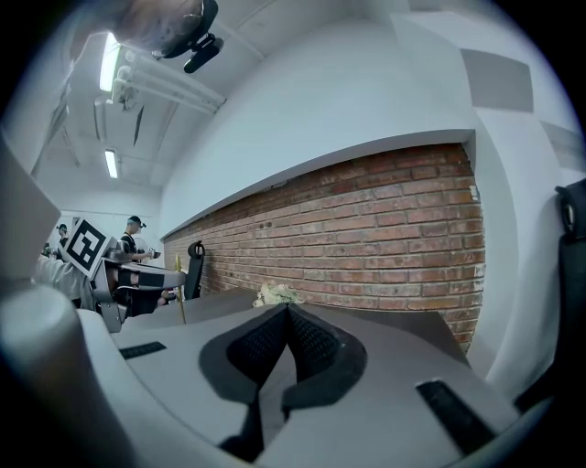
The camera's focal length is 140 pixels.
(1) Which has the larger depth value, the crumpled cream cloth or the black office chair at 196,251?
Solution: the black office chair
